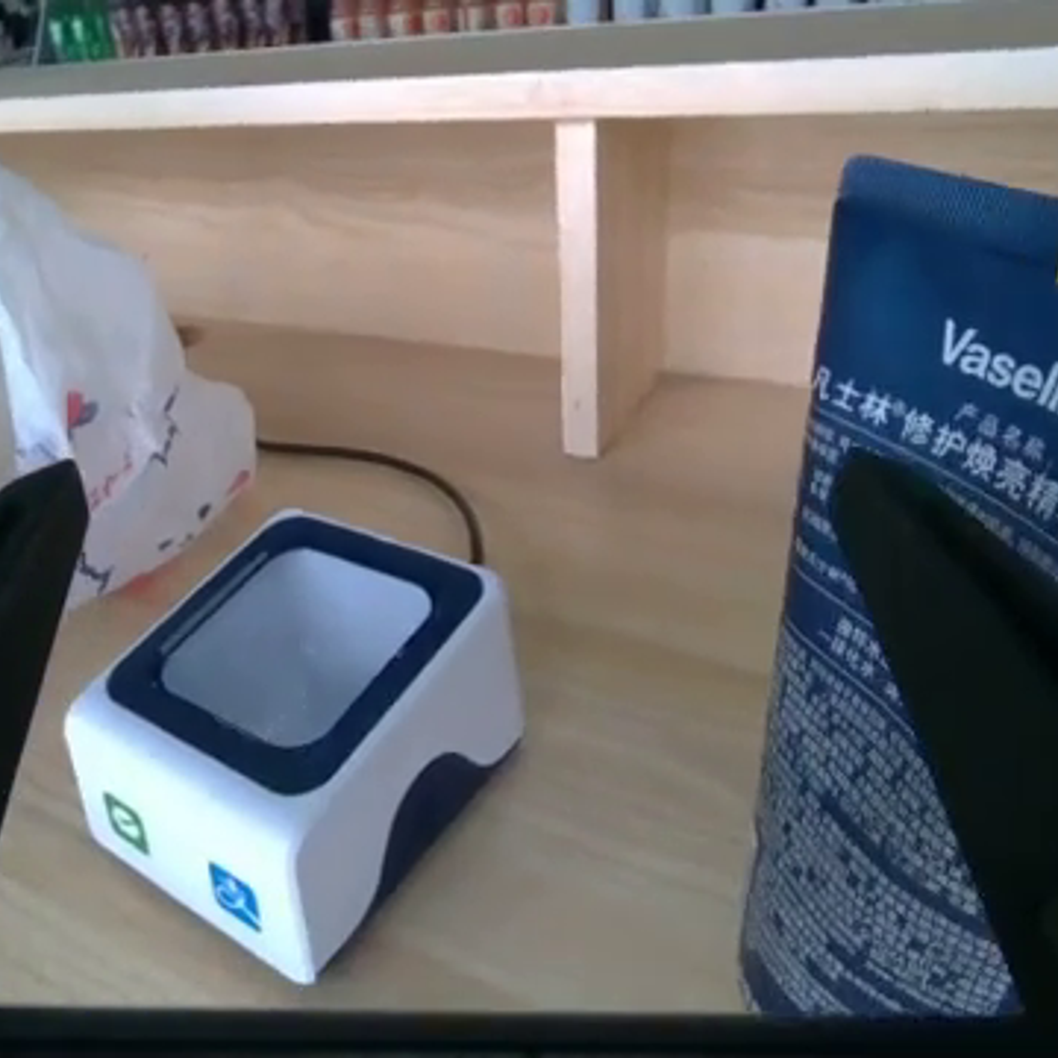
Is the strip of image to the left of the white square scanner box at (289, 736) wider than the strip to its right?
no
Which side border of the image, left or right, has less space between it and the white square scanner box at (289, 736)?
left
